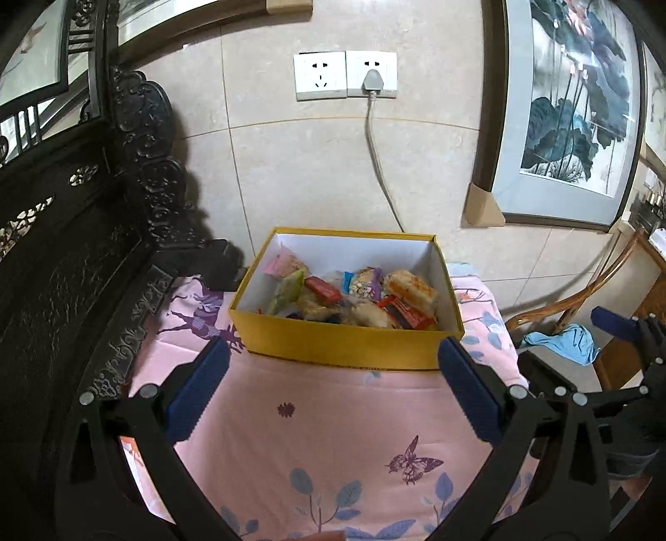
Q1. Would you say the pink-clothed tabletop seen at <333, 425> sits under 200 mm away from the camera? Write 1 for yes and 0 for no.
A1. 0

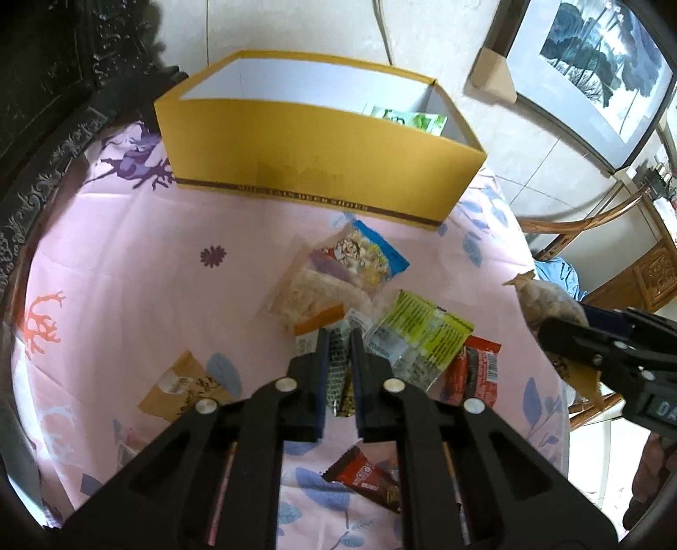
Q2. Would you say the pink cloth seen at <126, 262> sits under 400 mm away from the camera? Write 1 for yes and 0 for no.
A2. 1

